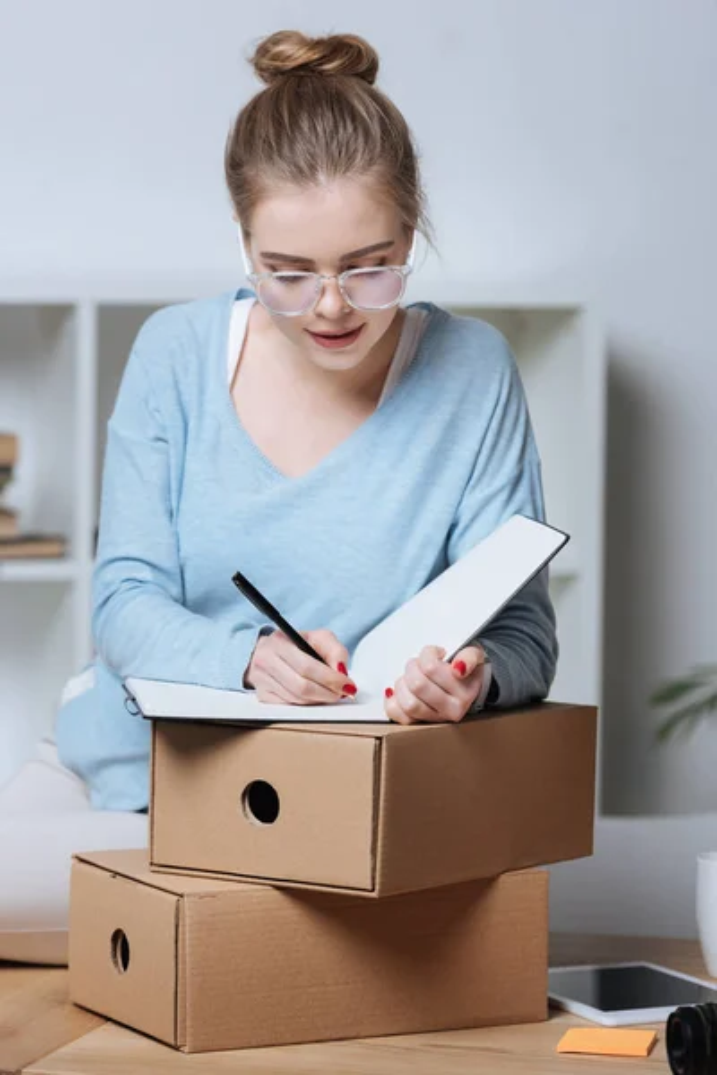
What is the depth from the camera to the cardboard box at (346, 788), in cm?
252.4
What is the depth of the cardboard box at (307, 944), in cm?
254.5
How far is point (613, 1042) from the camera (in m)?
2.503
